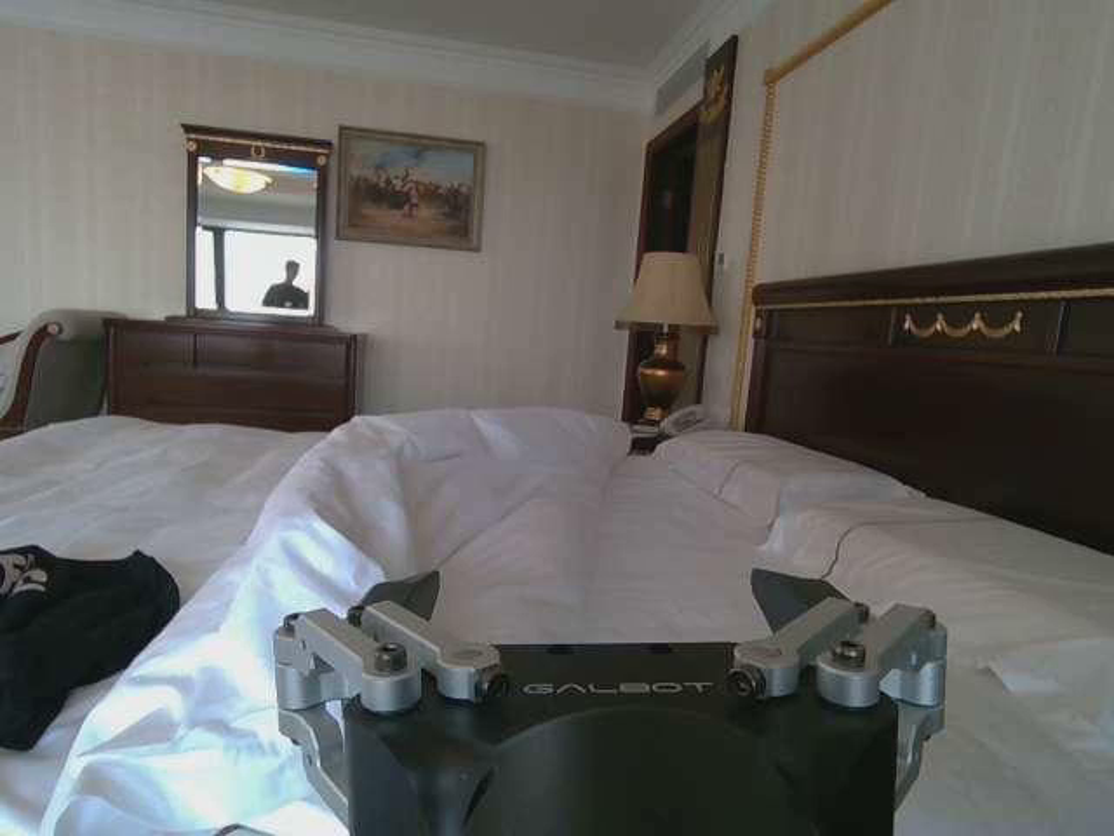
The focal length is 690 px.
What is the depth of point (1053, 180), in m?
1.353
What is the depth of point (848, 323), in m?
1.926
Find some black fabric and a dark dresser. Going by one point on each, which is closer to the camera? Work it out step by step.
Black fabric: pixel (79, 619), depth ≈ 66.6 cm
Dark dresser: pixel (176, 370), depth ≈ 327.1 cm
Compare the depths: 66.6 < 327.1
Closer to the camera: black fabric
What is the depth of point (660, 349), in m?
2.864
